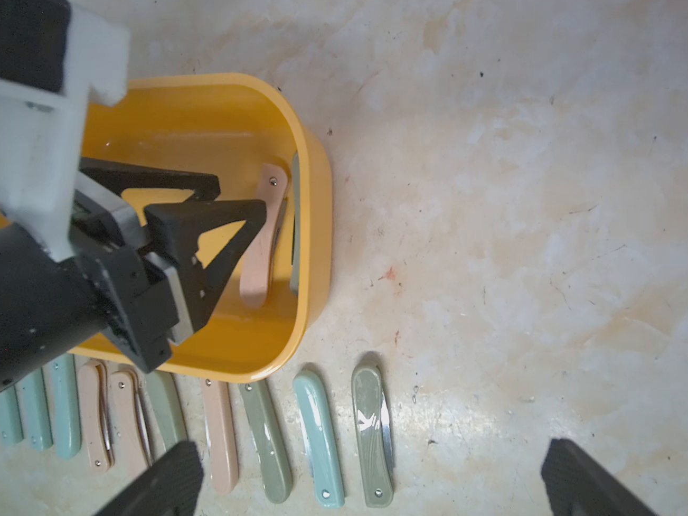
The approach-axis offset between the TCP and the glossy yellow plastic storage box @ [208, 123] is 0.21 meters.
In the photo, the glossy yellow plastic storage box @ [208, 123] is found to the left of the gripper.
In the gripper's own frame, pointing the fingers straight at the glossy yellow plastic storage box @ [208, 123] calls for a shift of 0.13 meters to the left and 0.04 meters up.
